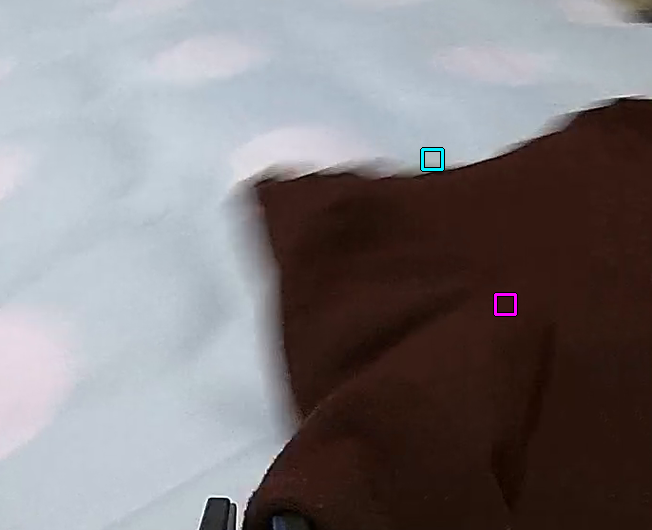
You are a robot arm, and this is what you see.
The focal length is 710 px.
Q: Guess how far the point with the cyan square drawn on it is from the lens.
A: 33.3 cm.
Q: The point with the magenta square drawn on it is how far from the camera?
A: 23.4 cm.
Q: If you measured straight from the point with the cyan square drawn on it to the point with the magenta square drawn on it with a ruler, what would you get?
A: 11.7 cm.
